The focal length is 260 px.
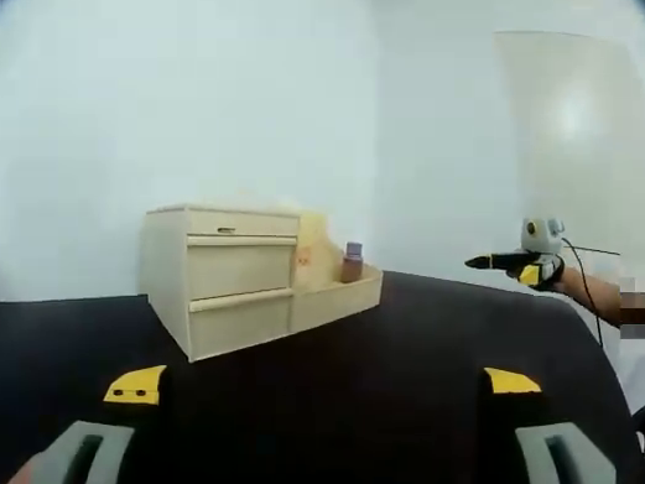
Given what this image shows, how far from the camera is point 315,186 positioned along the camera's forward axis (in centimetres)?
69.2

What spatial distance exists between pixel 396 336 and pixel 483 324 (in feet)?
0.548

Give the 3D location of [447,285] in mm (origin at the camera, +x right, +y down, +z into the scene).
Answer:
(355, 119, 676)

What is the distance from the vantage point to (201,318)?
8.51 inches

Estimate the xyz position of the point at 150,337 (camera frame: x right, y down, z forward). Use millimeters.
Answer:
(-200, 107, 240)

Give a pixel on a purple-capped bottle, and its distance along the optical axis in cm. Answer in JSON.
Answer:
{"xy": [353, 263], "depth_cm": 44.2}

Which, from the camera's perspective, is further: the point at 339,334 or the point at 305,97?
the point at 305,97

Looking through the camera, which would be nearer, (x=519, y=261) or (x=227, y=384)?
(x=227, y=384)

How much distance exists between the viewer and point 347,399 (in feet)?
0.589

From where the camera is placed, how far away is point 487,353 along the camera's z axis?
9.77 inches

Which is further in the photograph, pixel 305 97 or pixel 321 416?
pixel 305 97

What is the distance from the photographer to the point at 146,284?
0.359m

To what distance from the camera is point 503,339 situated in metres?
0.282

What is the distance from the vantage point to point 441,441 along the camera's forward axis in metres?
0.121

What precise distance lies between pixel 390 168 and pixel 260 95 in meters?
0.517

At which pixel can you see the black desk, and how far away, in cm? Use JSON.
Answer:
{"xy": [329, 368], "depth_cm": 22.9}

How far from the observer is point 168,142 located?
0.398 meters

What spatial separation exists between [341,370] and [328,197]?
1.861ft

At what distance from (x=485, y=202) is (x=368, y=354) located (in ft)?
2.145
